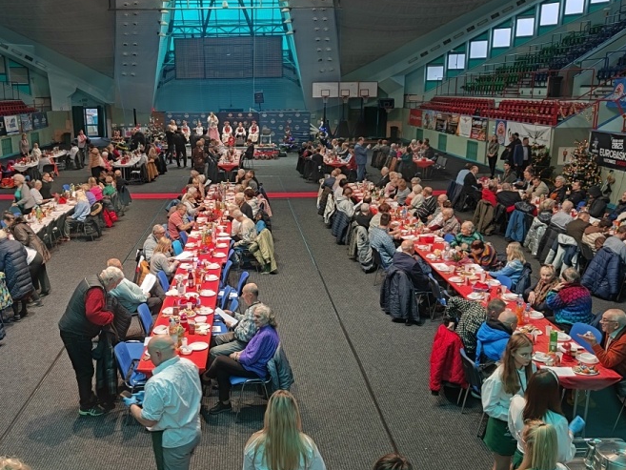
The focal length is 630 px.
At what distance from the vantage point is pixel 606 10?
93.1 feet

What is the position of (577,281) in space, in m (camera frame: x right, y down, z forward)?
(3.15, 0.56, 7.83)

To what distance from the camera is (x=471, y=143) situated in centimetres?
2531

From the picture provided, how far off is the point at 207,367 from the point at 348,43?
2699 cm

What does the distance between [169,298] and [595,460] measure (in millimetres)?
5141

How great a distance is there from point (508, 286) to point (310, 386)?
3.20 metres

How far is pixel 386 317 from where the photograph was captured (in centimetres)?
930

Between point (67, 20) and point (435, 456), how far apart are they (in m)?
26.9

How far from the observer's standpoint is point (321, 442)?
6.09 m

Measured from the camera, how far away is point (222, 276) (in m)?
9.20

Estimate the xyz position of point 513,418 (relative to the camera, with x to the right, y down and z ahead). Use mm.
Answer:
(1391, 1281, 4520)

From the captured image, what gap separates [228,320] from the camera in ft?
23.1

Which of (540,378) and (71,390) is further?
(71,390)

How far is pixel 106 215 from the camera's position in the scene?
1476cm

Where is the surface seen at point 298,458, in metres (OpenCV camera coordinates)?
(-0.09, 1.32, 3.71)

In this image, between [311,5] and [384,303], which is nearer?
[384,303]

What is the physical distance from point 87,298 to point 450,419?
151 inches

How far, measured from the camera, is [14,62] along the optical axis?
32.8 metres

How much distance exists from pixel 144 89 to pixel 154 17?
4890mm

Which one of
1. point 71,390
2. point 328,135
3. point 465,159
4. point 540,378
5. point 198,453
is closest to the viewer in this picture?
point 540,378

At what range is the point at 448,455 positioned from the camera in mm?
5925

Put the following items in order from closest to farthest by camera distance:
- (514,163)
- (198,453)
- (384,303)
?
(198,453), (384,303), (514,163)

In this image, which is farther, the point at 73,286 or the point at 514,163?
the point at 514,163
